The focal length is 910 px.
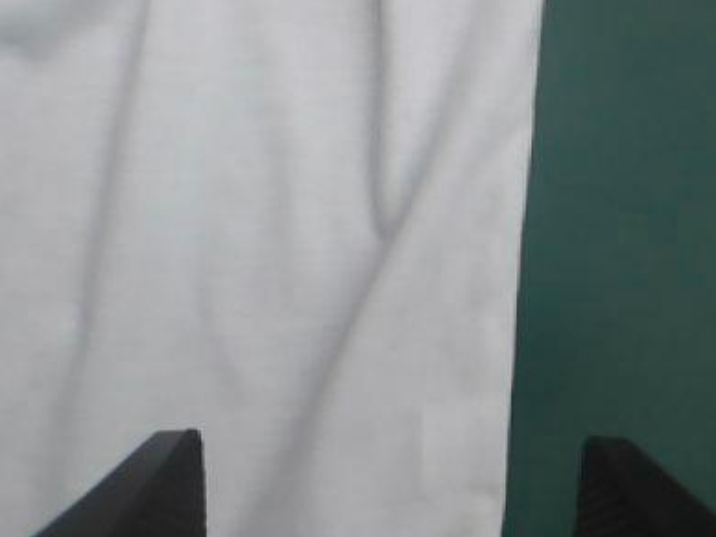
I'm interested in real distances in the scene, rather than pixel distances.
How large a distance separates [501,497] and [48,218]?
0.144 metres

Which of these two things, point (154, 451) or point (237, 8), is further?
point (237, 8)

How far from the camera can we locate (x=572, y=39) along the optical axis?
241 millimetres

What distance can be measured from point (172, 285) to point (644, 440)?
0.440ft

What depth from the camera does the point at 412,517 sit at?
0.247m

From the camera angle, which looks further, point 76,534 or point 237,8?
point 237,8

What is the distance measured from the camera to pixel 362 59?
24.5 centimetres

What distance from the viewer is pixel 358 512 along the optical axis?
0.813ft

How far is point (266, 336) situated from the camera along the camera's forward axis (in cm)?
24.9

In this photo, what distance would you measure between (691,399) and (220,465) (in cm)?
12.8

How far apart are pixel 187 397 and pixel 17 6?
0.115 m

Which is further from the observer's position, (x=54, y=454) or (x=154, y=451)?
(x=54, y=454)

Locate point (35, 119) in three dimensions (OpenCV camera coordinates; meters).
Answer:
(-0.087, -0.041, 0.250)

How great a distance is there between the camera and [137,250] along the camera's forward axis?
0.250 metres

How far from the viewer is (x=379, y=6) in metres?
0.244

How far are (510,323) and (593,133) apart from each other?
0.182ft

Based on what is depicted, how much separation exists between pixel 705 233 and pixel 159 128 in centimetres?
14.9

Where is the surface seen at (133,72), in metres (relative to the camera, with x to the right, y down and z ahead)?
(-0.061, -0.053, 0.248)

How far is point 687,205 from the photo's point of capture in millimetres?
240

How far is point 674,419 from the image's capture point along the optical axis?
0.243 metres

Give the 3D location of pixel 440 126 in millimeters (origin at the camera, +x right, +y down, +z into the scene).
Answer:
(22, -38, 244)
